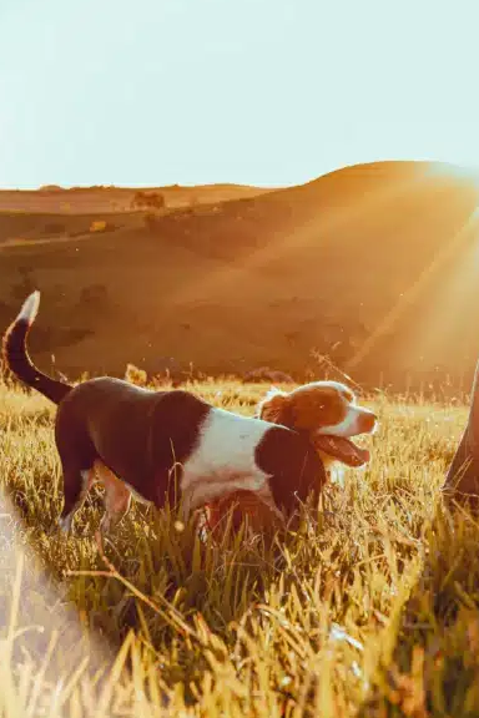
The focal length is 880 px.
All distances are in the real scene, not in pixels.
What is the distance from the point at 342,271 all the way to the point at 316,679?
46.1m

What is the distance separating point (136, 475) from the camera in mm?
4766

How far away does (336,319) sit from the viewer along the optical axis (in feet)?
126

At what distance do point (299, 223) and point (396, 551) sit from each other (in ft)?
179

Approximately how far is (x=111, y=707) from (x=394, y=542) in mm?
1219

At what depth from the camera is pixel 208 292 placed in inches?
1715

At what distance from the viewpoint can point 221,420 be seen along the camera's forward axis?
15.6ft

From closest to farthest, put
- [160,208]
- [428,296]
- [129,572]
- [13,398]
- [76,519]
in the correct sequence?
[129,572] < [76,519] < [13,398] < [428,296] < [160,208]

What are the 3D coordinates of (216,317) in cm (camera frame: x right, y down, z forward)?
(-98, -179, 3872)

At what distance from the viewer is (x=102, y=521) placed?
13.3ft

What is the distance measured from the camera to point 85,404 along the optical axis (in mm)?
5291

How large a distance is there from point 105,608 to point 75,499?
8.81 feet

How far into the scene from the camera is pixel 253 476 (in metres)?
4.50

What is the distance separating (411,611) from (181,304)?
1556 inches

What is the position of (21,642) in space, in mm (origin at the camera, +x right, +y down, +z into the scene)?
(-497, 649, 2011)

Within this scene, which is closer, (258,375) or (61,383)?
(61,383)

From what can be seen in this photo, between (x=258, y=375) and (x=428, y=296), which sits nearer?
(x=258, y=375)

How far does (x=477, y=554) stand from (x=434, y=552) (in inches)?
6.5

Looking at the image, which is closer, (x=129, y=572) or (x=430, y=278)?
(x=129, y=572)

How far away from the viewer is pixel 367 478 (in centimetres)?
487

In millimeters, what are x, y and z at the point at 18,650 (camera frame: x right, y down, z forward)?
(-556, 732, 2209)

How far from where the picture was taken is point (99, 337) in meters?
37.5

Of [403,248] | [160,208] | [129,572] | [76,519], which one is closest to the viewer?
[129,572]
